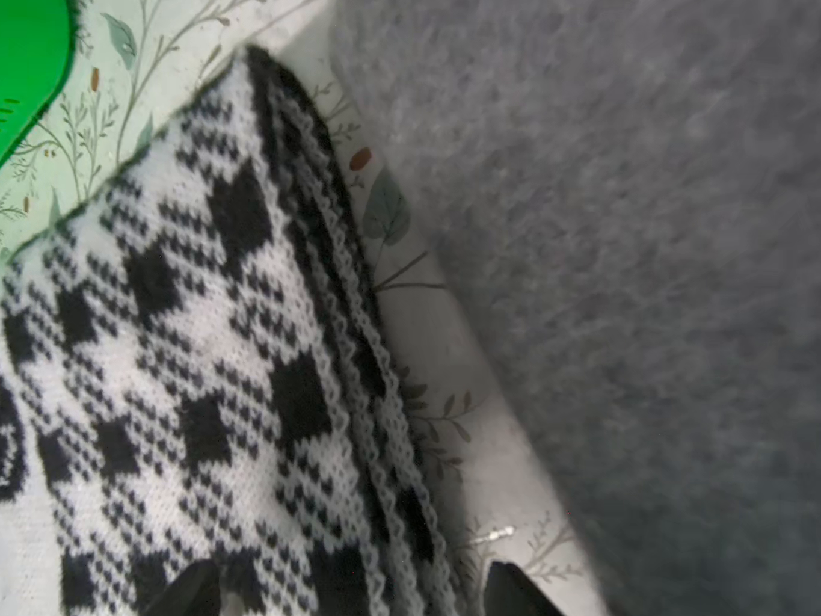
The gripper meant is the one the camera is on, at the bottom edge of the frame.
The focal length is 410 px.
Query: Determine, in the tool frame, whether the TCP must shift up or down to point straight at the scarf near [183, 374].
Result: up
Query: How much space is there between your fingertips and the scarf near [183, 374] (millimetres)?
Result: 72 mm
